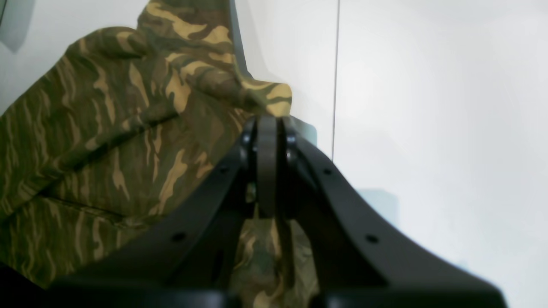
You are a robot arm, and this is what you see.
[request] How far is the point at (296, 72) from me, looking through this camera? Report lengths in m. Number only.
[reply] 0.201
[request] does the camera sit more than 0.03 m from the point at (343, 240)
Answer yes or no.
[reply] Yes.
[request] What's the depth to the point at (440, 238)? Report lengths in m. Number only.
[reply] 0.171
